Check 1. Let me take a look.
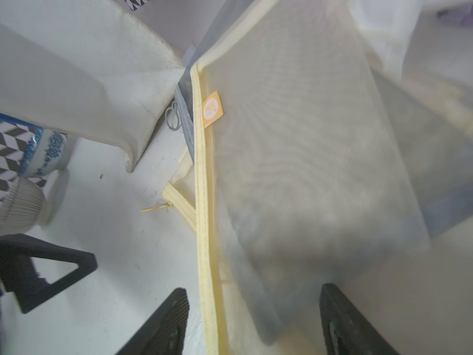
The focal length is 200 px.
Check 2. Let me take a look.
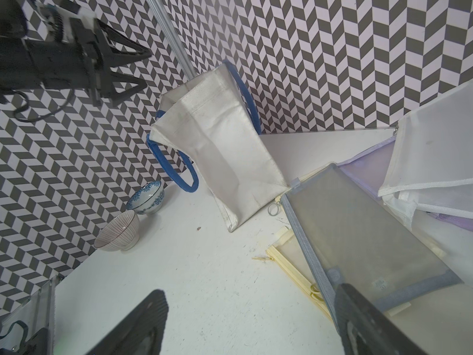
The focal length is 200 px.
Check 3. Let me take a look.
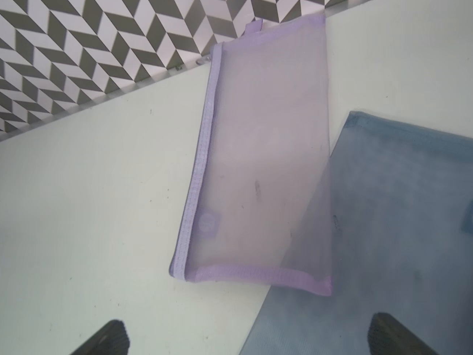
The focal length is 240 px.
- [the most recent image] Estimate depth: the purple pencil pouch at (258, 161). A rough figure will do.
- 21 centimeters
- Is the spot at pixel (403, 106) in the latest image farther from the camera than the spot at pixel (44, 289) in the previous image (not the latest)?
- no
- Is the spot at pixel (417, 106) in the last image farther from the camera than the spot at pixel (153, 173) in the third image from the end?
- no
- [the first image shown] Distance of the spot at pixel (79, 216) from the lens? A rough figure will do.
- 32 centimeters
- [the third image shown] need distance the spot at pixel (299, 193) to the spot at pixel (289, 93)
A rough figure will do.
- 9 centimeters
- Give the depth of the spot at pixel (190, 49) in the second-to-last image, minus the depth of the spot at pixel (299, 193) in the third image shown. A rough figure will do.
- 52 centimeters
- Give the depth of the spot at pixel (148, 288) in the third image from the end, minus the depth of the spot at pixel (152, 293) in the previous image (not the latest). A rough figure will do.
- 9 centimeters
